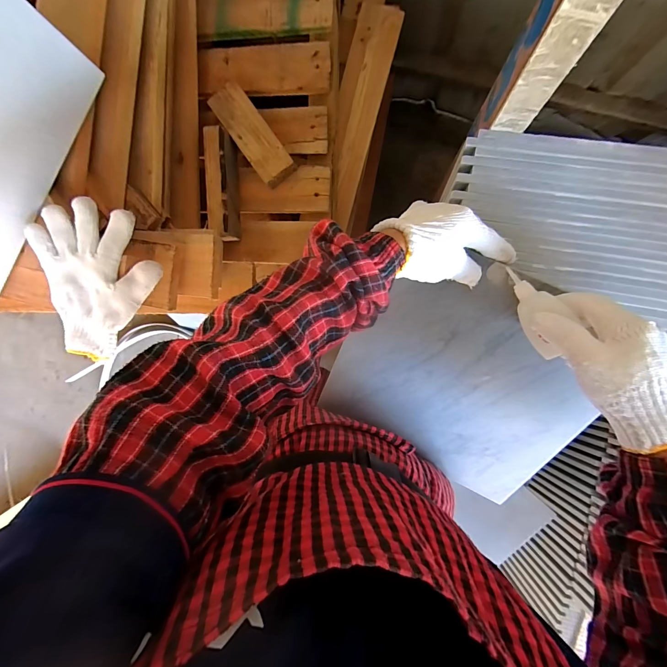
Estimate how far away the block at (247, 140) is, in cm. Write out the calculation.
Edge pixels: (218, 90), (283, 179)
Physical size ~ 19.0 cm
Apparent size = sqrt((283 - 218)**2 + (179 - 90)**2) = 110 px
Focal length ~ 320 px
Depth = focal length * physical size / apparent size = 320 * 19.0 / 110 = 55.3 cm
